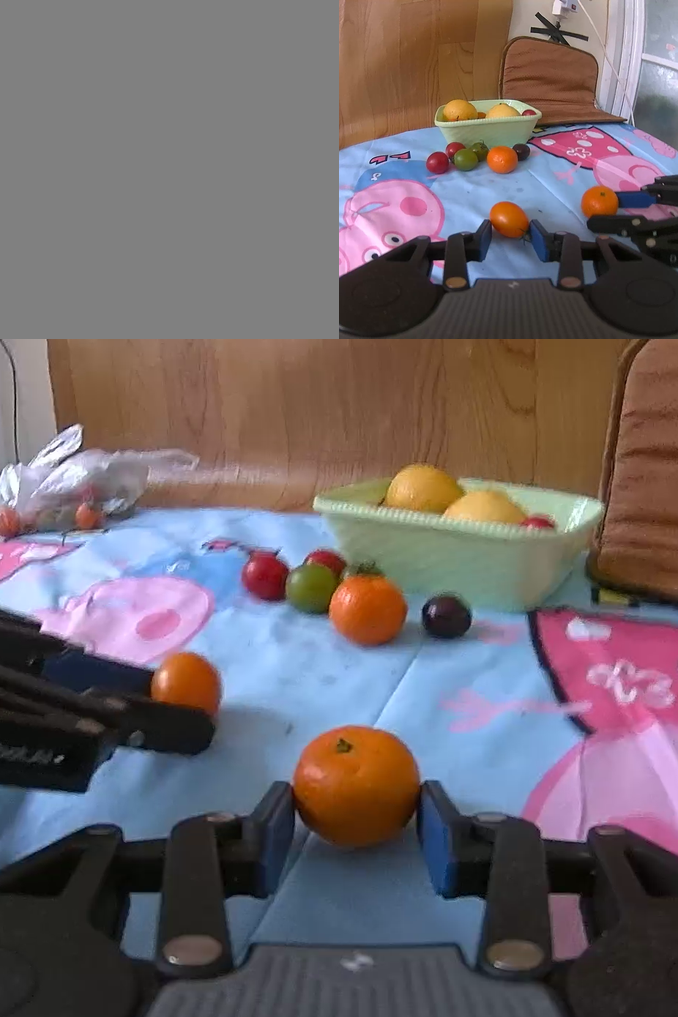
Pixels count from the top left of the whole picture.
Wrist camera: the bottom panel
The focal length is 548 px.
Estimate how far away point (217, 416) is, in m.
0.58
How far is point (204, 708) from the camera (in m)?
0.20
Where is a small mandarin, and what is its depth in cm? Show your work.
Position in the image: (356, 786)
Edges: (340, 846), (370, 727)
Size in the image = sqrt((370 - 340)^2 + (846 - 727)^2) = 123 px
Physical size: about 3.2 cm
Distance from the camera = focal length * physical size / size in the image = 548 * 3.2 / 123 = 14.3 cm
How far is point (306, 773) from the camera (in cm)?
13.6
